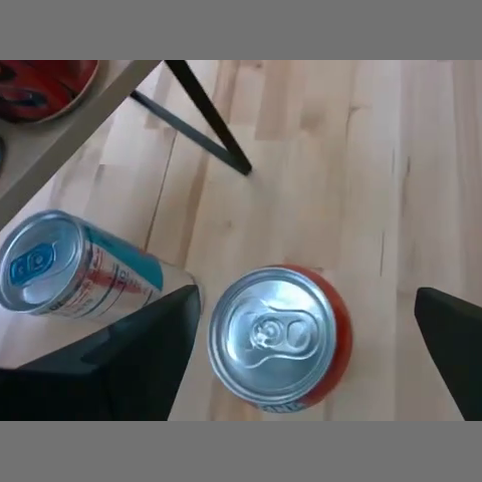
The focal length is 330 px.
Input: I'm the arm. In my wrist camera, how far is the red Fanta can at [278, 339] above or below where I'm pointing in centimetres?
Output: 2.3cm down
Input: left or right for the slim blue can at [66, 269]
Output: Left
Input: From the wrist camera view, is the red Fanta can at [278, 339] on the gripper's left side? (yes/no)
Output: Yes
